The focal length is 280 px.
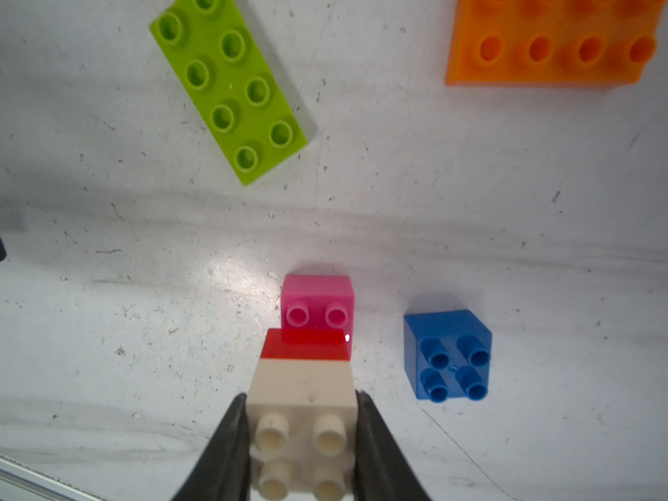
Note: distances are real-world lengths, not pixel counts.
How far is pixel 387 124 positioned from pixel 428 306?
0.268ft

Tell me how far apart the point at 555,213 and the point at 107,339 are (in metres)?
0.225

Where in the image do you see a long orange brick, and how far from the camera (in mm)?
(549,44), 105 mm

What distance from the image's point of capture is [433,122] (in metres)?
0.121

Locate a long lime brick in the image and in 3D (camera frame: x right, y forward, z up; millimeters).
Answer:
[228,87], at (-40, 102, 57)

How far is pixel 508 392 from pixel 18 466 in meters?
0.301

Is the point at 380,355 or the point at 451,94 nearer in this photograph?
the point at 451,94

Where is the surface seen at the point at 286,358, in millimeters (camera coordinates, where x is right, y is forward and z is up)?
(-17, 96, -35)

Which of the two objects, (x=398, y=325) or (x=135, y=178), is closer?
(x=135, y=178)

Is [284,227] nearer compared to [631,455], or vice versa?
[284,227]

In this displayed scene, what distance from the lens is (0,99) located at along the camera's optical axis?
10.4 centimetres

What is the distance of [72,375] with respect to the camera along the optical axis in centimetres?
14.2

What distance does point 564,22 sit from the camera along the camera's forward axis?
0.344 feet

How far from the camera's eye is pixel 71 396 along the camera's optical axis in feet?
0.476

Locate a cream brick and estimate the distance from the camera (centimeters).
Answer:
(302,383), 8.5 centimeters

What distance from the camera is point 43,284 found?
12.7 centimetres

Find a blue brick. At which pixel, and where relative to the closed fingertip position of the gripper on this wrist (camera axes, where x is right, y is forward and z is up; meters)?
[448,353], offset (0.059, 0.032, 0.009)

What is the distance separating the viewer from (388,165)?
4.88 inches

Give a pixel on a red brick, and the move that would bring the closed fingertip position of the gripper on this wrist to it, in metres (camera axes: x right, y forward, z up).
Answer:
(305,344), offset (-0.001, 0.011, 0.017)

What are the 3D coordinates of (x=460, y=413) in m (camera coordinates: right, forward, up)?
(0.068, 0.162, -0.083)

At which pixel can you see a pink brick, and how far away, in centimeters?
(318, 299), 11.7 centimeters

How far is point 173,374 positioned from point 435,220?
0.154 m

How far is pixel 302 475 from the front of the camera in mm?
80
